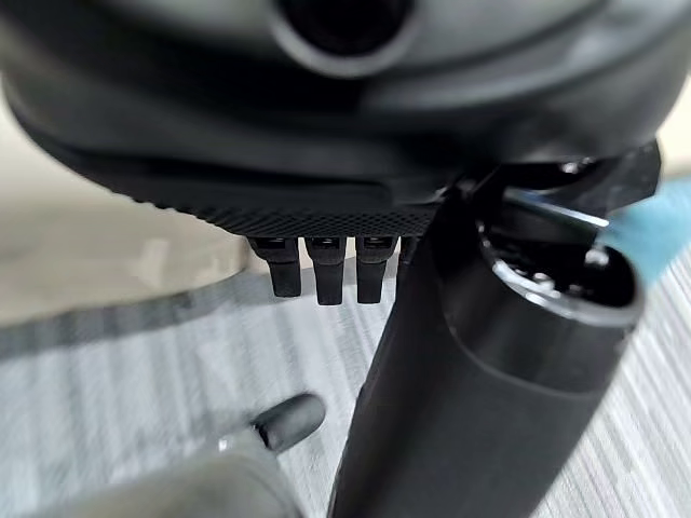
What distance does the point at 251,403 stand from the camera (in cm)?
56.9

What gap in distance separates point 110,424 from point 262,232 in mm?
614

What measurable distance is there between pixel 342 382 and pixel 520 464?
23.09 inches

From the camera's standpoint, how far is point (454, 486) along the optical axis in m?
0.069

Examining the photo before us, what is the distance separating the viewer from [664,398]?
0.869 metres

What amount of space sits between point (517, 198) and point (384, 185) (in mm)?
23

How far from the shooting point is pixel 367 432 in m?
0.079

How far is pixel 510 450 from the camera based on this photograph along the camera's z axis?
6.3cm

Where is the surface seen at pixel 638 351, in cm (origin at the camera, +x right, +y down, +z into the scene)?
(75.2, 21.6, 88.3)

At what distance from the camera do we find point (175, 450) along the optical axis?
1.733ft

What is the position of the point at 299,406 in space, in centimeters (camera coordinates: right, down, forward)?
(-10.8, 23.8, 57.6)

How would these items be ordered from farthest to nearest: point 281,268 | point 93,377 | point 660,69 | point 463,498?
point 93,377 → point 281,268 → point 463,498 → point 660,69

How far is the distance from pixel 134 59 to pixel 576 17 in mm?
56

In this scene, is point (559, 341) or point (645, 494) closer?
point (559, 341)

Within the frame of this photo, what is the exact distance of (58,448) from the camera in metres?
0.492

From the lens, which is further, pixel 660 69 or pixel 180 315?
pixel 180 315

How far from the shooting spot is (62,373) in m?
0.516

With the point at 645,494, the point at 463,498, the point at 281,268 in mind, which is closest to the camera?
the point at 463,498

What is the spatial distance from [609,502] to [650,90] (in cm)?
97.3

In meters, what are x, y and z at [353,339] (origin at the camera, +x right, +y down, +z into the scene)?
(-0.014, 0.135, 0.648)

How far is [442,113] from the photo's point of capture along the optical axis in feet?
0.156

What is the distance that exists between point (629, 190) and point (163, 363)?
647 millimetres

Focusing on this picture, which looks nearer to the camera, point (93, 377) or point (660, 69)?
point (660, 69)
